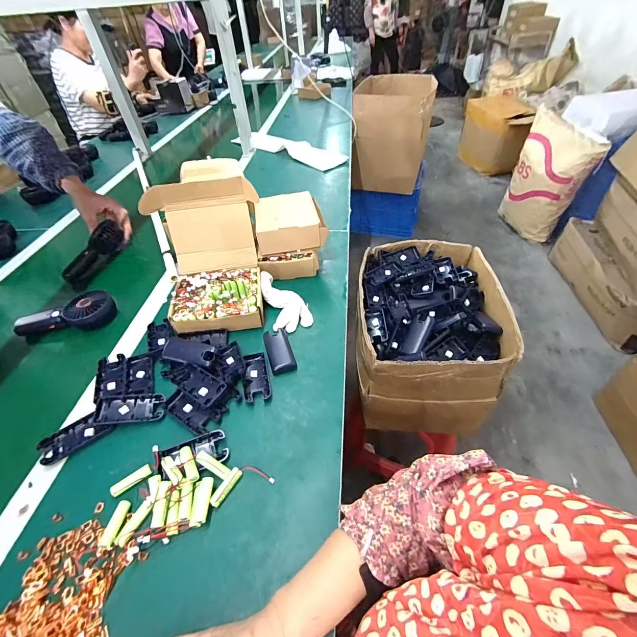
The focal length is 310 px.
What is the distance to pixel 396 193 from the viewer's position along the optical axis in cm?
185.4

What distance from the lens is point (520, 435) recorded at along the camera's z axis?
114.1 cm

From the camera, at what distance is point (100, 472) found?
0.439 metres

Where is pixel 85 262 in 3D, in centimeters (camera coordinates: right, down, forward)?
(-58.4, -13.9, 77.7)

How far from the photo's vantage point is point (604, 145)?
138.3 centimetres

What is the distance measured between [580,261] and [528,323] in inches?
13.28

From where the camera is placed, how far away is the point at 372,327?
648mm

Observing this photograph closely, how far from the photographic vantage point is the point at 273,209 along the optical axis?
697 millimetres

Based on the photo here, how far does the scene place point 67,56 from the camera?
6.188ft

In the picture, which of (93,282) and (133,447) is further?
(93,282)

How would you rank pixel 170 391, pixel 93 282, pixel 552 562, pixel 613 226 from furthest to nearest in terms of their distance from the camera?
pixel 613 226 → pixel 93 282 → pixel 170 391 → pixel 552 562

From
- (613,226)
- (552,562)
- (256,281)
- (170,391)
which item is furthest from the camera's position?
(613,226)

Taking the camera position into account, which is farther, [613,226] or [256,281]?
[613,226]

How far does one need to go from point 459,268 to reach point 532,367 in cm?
83.5

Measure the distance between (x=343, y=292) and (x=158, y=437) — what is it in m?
0.437

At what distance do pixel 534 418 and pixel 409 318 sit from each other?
888 millimetres

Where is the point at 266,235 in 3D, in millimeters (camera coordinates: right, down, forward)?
(-108, -170, 637)

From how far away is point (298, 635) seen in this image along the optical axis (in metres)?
0.289

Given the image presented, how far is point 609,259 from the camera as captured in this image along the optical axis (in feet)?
4.499

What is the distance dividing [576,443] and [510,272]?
96.0cm

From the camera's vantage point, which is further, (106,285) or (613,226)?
(613,226)

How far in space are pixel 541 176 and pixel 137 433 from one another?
2039mm

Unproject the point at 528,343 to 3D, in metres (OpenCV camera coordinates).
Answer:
(0.991, 0.119, 1.463)
